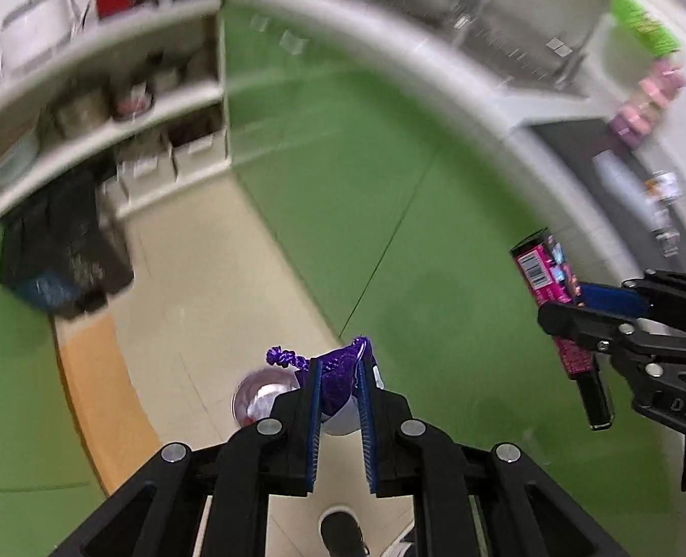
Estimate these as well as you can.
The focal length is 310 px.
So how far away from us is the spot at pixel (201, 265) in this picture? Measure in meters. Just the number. 1.000
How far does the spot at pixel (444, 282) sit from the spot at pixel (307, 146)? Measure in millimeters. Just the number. 355
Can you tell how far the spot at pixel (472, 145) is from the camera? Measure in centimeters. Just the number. 24.5
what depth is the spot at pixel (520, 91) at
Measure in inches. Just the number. 10.9
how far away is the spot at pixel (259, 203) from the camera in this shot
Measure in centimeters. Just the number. 102.8
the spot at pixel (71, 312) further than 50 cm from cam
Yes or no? yes
